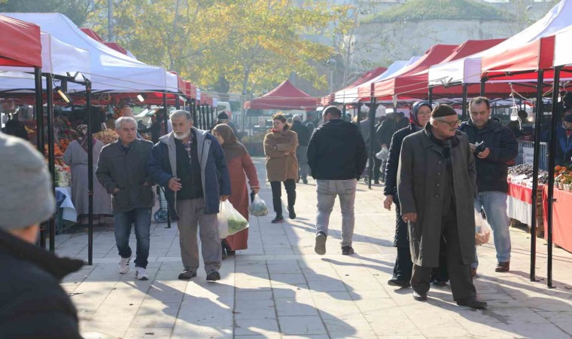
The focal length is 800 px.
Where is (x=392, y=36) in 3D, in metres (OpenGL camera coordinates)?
(6.95, 8.67, -52.12)

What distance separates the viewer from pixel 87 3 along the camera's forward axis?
33.2m

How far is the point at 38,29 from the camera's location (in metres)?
6.57

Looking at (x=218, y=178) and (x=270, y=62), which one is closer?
(x=218, y=178)

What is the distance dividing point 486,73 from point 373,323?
409 centimetres

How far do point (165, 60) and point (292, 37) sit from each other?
255 inches

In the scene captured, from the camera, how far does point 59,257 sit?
1897 millimetres

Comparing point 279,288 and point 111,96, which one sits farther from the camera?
point 111,96

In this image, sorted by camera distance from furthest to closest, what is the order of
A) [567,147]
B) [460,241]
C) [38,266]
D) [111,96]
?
1. [111,96]
2. [567,147]
3. [460,241]
4. [38,266]

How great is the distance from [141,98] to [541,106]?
40.6ft

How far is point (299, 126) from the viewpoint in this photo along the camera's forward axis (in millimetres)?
20141

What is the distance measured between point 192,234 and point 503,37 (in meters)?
48.1

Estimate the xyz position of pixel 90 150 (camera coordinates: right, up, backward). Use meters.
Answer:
(-2.19, 0.21, -8.95)

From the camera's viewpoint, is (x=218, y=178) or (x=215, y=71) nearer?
(x=218, y=178)

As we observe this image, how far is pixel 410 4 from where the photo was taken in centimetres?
5575

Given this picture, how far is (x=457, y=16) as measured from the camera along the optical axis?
5159 cm

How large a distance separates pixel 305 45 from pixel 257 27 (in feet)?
9.28

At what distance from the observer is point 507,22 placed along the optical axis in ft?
156

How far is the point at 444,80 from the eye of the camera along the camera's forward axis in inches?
440

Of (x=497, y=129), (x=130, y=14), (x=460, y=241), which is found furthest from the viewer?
(x=130, y=14)

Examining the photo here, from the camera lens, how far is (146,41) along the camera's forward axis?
34188 millimetres

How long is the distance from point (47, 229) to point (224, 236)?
314cm

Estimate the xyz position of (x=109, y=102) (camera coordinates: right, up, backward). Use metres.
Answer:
(-3.88, 1.47, -17.58)
